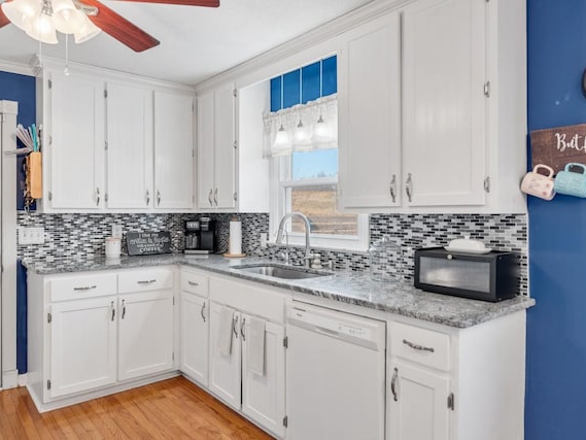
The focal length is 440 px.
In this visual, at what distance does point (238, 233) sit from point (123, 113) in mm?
1316

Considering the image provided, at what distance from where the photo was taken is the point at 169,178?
3.70 metres

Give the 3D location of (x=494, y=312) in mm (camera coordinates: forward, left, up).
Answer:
(1729, -790, -363)

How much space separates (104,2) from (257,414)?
2.41 m

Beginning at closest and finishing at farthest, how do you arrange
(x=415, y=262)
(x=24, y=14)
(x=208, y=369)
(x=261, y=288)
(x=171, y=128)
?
(x=24, y=14) → (x=415, y=262) → (x=261, y=288) → (x=208, y=369) → (x=171, y=128)

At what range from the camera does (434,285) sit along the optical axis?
2061 millimetres

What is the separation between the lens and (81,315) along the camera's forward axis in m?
2.97

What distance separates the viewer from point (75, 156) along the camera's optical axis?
3220 millimetres

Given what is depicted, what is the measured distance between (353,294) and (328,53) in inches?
57.2

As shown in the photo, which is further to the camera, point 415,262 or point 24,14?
point 415,262

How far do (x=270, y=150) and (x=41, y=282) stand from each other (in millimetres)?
1838

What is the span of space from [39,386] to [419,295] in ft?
8.50

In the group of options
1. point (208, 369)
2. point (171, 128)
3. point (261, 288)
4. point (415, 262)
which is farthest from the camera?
point (171, 128)

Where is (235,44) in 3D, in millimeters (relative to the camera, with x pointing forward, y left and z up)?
(2903, 382, 1161)

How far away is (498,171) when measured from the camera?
5.98 ft

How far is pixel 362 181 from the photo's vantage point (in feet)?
7.71

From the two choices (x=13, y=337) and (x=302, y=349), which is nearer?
(x=302, y=349)

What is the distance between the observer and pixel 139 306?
3210 mm

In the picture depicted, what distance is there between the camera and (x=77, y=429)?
2646mm

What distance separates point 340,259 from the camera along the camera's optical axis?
2.90 meters

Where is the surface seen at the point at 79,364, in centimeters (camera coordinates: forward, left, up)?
(297, 145, -98)

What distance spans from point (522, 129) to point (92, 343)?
2913 millimetres

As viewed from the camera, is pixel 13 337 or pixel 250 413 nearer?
pixel 250 413
